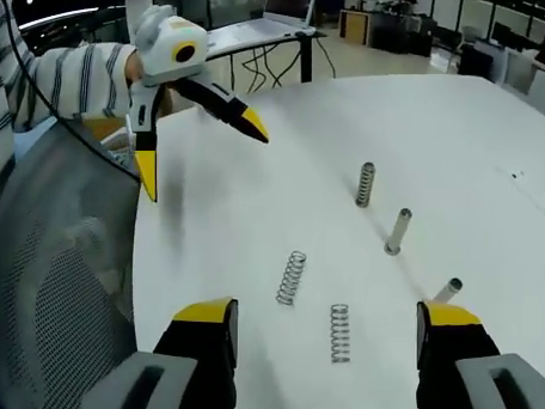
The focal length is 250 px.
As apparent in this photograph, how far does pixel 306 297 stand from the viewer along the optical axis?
0.221 meters

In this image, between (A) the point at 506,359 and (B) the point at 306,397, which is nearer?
(A) the point at 506,359

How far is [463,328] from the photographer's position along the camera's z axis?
66 mm

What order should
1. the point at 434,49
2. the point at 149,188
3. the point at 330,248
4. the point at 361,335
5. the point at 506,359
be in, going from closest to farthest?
the point at 506,359 → the point at 361,335 → the point at 149,188 → the point at 330,248 → the point at 434,49

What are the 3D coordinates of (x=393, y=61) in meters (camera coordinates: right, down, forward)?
(1.900, -2.375, 3.336)

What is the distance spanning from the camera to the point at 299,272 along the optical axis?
0.239 meters

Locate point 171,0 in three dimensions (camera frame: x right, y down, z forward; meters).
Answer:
(-2.220, -3.809, 3.438)

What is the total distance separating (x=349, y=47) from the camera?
3.981 m

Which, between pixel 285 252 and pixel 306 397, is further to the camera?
pixel 285 252

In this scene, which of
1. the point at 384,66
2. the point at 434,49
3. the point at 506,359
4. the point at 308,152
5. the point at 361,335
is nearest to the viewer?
the point at 506,359

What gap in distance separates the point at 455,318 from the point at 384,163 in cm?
30.3

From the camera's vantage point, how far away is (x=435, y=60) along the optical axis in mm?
3378

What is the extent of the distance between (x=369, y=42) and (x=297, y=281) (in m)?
5.065

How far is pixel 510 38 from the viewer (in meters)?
2.223

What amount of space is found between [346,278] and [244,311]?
101 millimetres

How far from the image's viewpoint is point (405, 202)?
28.3 centimetres

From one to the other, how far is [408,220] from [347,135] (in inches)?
9.38

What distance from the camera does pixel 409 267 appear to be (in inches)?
8.77

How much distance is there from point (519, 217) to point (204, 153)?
50.0 centimetres

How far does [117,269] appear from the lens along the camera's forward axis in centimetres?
27.2

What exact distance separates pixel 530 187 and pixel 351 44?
508.9 centimetres

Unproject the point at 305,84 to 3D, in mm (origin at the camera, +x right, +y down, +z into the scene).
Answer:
(74, -304, 588)

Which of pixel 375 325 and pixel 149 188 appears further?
pixel 149 188
